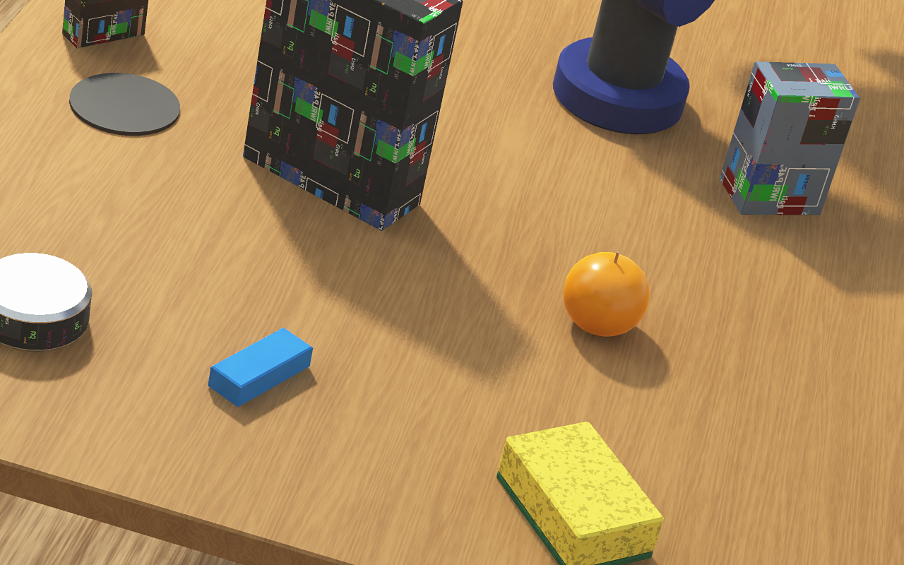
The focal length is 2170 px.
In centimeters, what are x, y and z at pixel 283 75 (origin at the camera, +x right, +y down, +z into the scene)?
(-14.1, -17.3, 182.0)

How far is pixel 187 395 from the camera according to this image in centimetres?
161.3

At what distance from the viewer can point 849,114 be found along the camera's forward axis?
1919 mm

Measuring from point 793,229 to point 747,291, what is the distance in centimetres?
12.1

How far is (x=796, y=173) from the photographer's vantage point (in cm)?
194.5

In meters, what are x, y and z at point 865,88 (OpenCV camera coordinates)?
(0.419, -0.196, 2.198)

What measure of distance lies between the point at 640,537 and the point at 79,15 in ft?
2.494

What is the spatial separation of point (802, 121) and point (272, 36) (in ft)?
1.555

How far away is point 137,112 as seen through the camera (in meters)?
1.905

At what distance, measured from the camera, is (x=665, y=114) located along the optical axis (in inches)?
80.15

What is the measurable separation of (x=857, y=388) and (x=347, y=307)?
42.2 cm

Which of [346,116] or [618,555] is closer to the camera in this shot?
[618,555]

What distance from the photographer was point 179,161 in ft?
6.111

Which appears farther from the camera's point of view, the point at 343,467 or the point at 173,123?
the point at 173,123

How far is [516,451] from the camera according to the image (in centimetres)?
157.0

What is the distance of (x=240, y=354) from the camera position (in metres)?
1.630
